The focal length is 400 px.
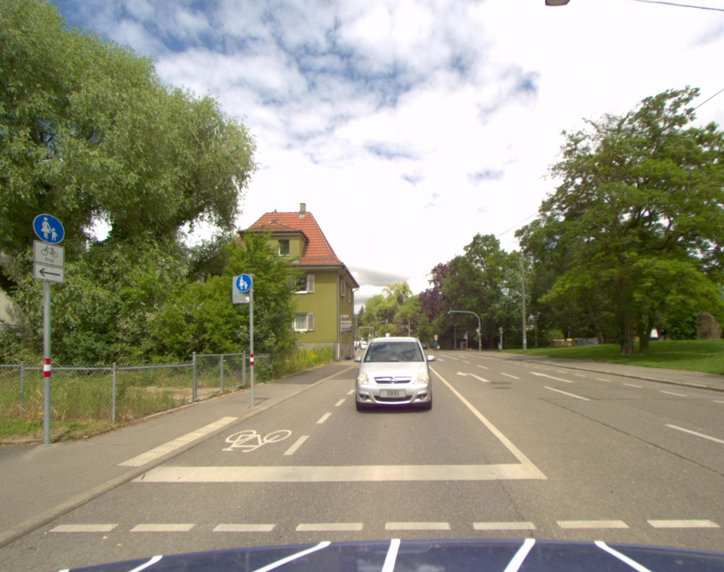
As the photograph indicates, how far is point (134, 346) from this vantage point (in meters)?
16.5

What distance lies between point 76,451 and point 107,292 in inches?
488

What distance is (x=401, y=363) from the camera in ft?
30.0

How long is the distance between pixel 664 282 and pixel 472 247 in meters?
46.7

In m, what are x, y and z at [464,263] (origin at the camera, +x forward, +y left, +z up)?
(63.86, -16.75, 3.53)

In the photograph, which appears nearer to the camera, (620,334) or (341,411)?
(341,411)

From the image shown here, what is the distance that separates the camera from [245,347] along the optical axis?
580 inches

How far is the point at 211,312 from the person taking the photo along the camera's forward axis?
1495 cm

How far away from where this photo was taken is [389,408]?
8.87 meters

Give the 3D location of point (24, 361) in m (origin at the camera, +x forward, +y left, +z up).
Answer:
(16.56, 13.06, -3.03)

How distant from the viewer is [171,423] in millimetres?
7934

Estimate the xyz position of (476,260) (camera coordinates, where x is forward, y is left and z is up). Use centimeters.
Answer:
(6483, -1913, 414)

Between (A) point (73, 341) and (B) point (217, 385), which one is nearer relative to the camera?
(B) point (217, 385)

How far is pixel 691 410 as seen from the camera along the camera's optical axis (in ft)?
25.3

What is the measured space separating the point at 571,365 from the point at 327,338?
1618 cm

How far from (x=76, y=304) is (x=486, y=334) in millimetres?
57210

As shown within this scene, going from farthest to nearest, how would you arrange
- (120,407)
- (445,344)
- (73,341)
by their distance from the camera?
(445,344) > (73,341) > (120,407)

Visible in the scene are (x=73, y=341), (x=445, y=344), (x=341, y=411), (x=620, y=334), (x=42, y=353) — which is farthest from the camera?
(x=445, y=344)

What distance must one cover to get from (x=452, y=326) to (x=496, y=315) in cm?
1391

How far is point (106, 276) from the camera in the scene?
55.4ft

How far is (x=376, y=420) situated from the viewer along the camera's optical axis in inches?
307

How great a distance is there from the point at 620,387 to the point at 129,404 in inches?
528
